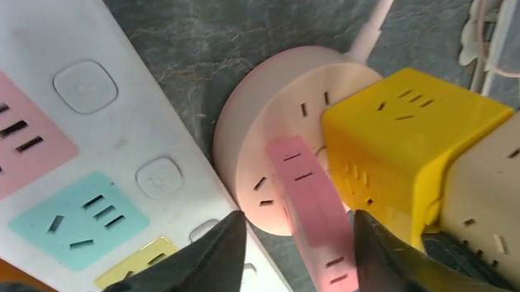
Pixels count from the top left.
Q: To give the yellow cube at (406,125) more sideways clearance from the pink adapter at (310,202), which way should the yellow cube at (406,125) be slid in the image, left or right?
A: Right
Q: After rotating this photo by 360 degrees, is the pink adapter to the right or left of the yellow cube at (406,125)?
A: Left
